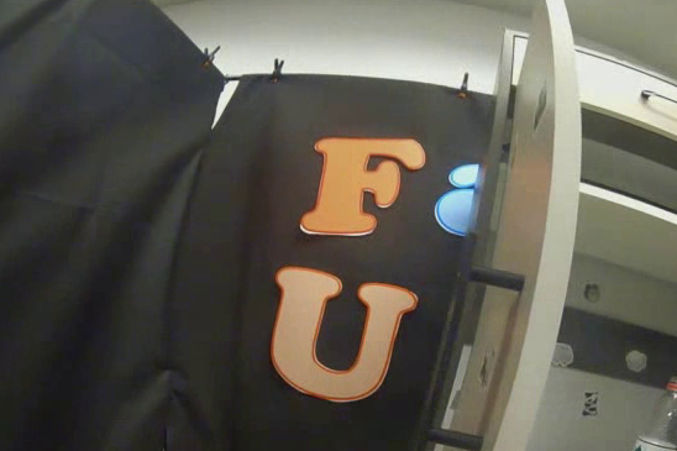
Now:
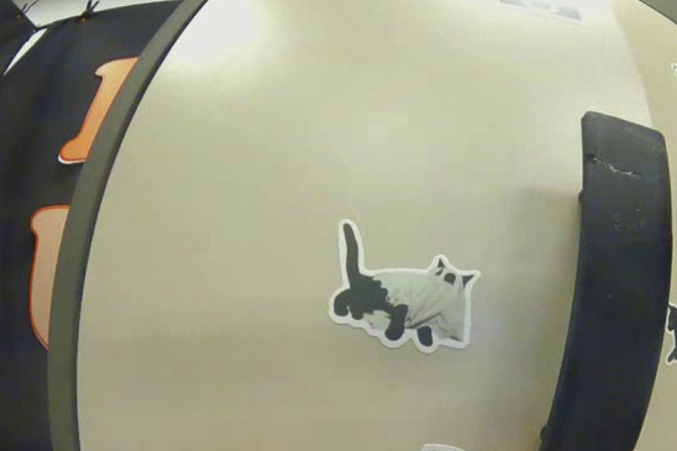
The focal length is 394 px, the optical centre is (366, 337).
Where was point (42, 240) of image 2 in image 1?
[290, 294]
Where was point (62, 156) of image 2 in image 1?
[304, 225]
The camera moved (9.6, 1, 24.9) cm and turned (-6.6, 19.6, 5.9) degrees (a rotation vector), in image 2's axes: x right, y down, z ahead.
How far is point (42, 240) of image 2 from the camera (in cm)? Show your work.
Match in image 1: (290, 294)
Lens distortion: too large to triangulate
Depth ≈ 52.7 cm
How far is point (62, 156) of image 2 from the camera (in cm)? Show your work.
Match in image 1: (304, 225)
Lens distortion: too large to triangulate
Depth ≈ 51.0 cm
